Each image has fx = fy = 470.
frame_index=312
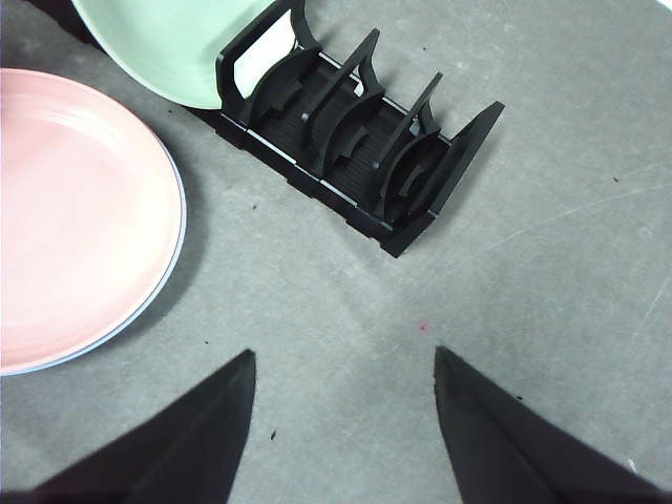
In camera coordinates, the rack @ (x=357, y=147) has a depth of 392 mm.
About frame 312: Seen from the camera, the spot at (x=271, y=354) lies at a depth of 328 mm.
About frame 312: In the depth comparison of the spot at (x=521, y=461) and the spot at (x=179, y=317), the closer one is the spot at (x=521, y=461).
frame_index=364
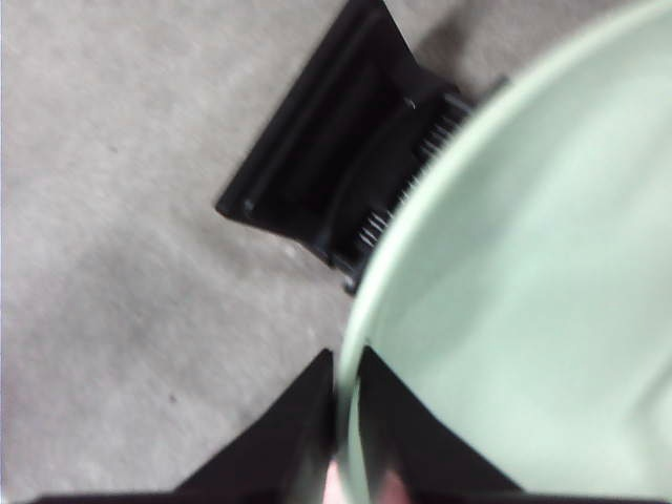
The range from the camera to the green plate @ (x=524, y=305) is 158 mm.
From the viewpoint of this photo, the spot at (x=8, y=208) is 360 mm away.
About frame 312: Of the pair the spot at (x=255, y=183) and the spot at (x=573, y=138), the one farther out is the spot at (x=573, y=138).
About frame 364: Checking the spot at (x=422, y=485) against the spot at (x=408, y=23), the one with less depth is the spot at (x=422, y=485).
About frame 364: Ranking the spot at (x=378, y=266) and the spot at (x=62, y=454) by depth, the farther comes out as the spot at (x=62, y=454).
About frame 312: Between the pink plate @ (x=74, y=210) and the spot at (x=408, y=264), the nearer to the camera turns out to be the pink plate @ (x=74, y=210).
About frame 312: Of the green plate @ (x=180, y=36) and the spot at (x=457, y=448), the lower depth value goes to the spot at (x=457, y=448).
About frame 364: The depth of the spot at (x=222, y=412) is 286 mm.
